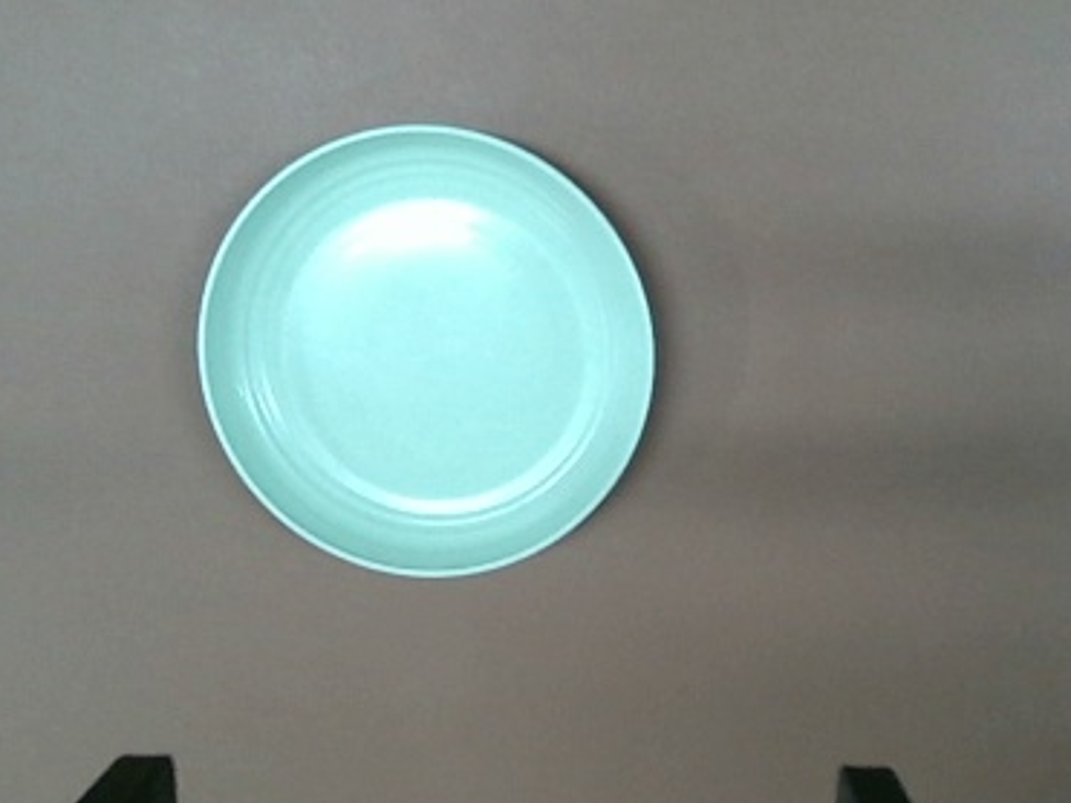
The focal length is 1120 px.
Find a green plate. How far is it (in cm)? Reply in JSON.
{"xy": [428, 350], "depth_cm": 50.8}
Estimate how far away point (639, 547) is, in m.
0.528
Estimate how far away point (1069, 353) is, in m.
0.502
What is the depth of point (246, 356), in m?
0.504
